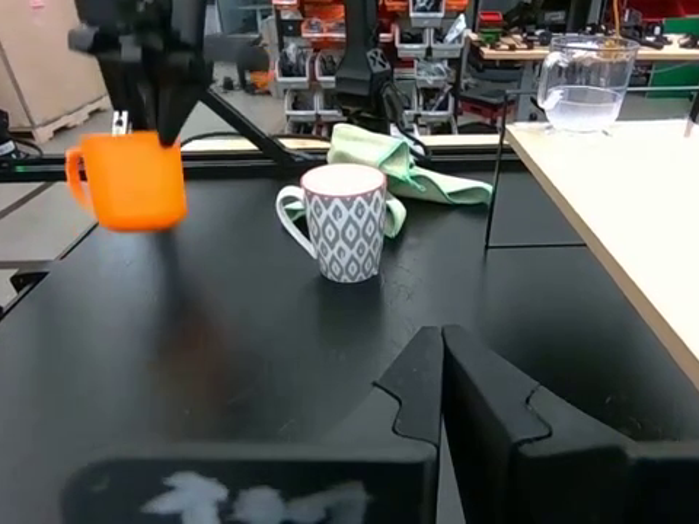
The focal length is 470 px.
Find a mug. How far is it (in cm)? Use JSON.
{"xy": [136, 178], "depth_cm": 43.4}
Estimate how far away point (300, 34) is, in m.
2.31
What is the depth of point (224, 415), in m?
0.35
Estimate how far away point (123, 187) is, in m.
0.43
